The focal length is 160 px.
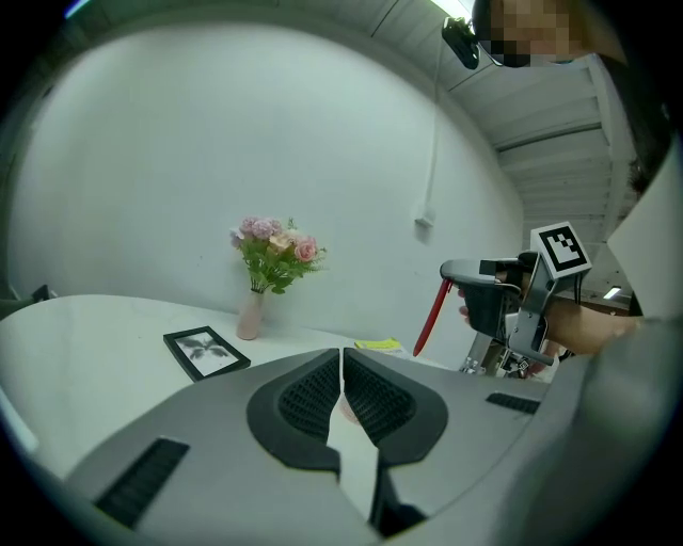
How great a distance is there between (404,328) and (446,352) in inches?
21.65

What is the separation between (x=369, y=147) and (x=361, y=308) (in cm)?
67.3

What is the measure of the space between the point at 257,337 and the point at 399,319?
0.609 meters

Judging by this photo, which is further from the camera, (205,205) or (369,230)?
(369,230)

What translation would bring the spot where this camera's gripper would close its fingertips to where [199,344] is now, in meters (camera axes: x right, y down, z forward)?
(-0.327, 0.108, 0.160)

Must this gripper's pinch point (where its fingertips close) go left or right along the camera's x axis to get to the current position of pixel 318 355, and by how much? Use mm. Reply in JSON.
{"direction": "left", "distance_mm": 23}

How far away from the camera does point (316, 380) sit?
0.078 meters

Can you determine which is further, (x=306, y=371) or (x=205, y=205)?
(x=205, y=205)

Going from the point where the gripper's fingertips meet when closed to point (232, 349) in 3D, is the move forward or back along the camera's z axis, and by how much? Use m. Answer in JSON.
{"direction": "forward", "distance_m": 0.200}

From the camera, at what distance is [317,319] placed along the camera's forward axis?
0.589m

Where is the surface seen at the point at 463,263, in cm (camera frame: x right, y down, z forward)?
(16.2, -1.2, 18.6)

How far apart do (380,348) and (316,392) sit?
0.559 m

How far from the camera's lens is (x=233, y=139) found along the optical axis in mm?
392

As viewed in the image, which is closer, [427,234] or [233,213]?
[233,213]

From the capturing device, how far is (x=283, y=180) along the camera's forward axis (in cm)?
47.9

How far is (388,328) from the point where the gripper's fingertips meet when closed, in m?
0.677

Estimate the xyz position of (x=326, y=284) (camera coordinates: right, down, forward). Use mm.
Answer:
(-60, 42, 581)

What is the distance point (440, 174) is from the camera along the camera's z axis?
0.723 m

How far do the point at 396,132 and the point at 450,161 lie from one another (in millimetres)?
426

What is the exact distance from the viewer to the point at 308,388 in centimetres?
7.2

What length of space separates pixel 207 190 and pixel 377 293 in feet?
2.405

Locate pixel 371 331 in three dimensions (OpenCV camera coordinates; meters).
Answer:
(0.130, 0.260, 0.683)

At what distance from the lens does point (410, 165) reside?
0.646 meters

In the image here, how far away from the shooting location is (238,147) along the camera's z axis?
0.406m

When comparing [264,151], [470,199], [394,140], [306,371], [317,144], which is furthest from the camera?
[470,199]

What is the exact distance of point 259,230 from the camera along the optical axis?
1.100 ft

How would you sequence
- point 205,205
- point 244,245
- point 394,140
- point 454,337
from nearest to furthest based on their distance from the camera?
point 244,245 → point 205,205 → point 394,140 → point 454,337
